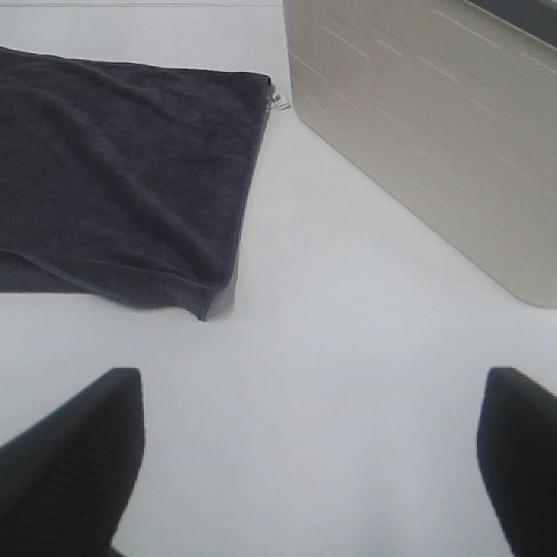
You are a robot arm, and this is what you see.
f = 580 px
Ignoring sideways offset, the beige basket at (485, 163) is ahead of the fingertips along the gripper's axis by 0.26 m.
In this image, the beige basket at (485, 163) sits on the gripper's right.
